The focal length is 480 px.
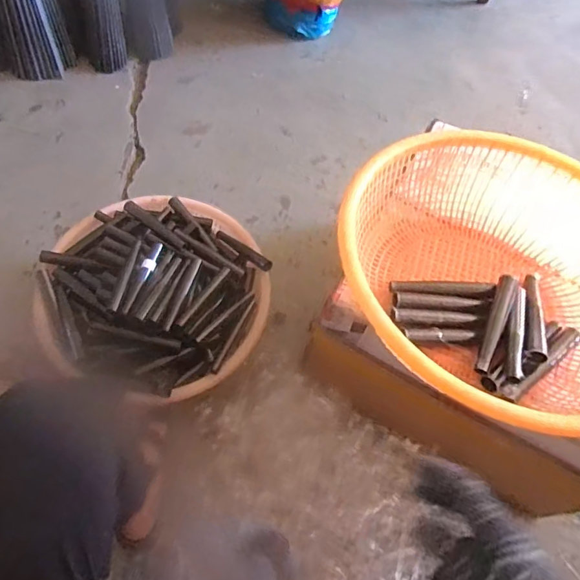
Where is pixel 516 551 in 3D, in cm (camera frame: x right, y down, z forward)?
(14.3, 16.7, 34.1)

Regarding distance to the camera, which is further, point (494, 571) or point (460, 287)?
point (460, 287)

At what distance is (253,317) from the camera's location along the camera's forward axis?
0.83 m

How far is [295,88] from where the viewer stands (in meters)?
1.30

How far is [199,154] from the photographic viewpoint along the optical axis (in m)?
1.16

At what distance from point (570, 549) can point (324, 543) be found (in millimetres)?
415

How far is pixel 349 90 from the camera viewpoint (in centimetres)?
132.9

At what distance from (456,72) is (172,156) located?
0.87 meters

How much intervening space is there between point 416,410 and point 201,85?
0.99 metres

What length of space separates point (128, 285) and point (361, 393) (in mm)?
454

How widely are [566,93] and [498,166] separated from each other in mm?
931

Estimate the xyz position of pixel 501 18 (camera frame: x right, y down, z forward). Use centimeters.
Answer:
(67.2, -88.2, 154.1)

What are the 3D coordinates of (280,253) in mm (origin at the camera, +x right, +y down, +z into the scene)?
(-26, -84, 1037)

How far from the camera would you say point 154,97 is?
122.7 centimetres

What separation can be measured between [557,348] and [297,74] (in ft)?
3.32

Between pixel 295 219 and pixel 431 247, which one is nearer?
pixel 431 247

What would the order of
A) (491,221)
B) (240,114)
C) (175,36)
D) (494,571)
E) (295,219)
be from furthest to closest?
(175,36) → (240,114) → (295,219) → (491,221) → (494,571)

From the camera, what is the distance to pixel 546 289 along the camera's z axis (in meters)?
0.74

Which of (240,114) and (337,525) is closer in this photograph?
(337,525)

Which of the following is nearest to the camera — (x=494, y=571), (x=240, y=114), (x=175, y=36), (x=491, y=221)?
(x=494, y=571)

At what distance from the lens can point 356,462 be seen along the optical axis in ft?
2.44

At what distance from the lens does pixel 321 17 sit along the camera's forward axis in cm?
134.1

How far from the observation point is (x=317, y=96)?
4.261 ft
